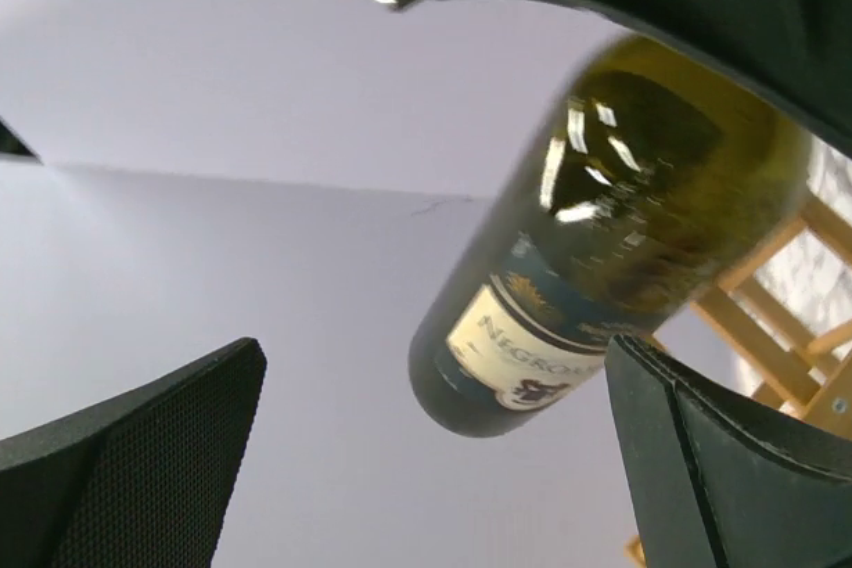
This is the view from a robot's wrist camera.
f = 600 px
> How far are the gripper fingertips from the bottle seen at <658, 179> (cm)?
Approx. 7.6 centimeters
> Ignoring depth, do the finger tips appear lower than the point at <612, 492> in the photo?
No
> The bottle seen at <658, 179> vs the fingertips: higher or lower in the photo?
Higher
